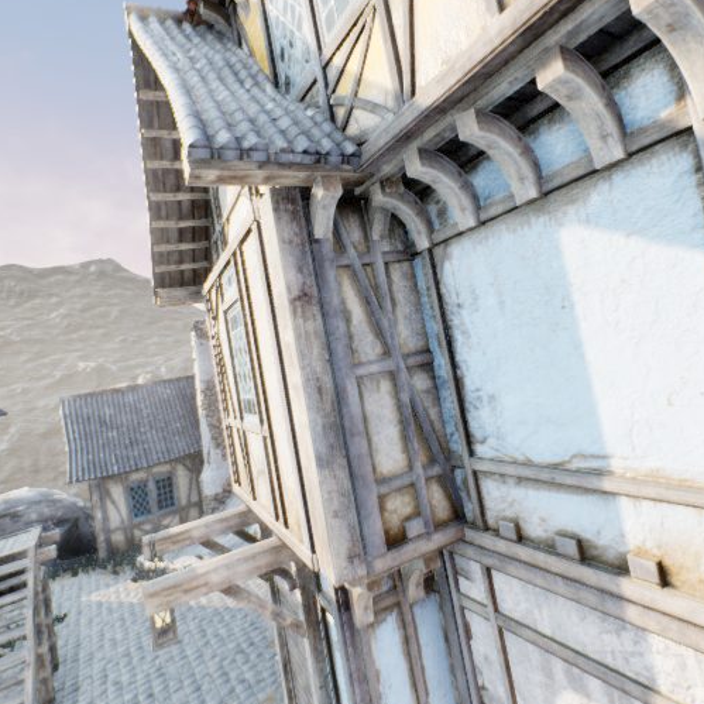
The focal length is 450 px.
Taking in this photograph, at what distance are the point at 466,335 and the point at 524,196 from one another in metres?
1.13

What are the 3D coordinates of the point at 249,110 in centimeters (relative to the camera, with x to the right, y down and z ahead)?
(-80, -188, 338)

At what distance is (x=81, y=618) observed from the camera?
12.9 metres

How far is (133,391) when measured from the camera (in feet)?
63.5

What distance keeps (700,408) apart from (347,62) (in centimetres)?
317

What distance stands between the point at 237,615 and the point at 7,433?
167ft

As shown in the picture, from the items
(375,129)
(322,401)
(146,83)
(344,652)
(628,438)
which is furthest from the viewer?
(146,83)

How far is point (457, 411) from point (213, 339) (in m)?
4.12

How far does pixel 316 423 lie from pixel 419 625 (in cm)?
227

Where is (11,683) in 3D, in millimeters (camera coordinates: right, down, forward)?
(-5281, 5118, 7515)

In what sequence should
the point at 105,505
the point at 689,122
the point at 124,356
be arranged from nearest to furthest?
1. the point at 689,122
2. the point at 105,505
3. the point at 124,356

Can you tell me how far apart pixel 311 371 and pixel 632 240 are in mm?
2232

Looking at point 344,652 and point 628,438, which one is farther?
point 344,652

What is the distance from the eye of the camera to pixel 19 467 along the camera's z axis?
43.9m

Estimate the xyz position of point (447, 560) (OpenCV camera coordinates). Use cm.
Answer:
(84, 180, 406)

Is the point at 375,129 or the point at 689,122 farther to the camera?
the point at 375,129

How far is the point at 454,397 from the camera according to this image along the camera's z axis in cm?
364

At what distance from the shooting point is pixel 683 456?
7.60 ft

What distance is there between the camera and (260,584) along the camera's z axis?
12811 mm

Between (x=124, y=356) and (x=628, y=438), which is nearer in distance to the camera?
(x=628, y=438)

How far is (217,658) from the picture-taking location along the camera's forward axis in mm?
9894

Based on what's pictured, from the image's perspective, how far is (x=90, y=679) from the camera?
10042 millimetres

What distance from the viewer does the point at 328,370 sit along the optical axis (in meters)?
3.50
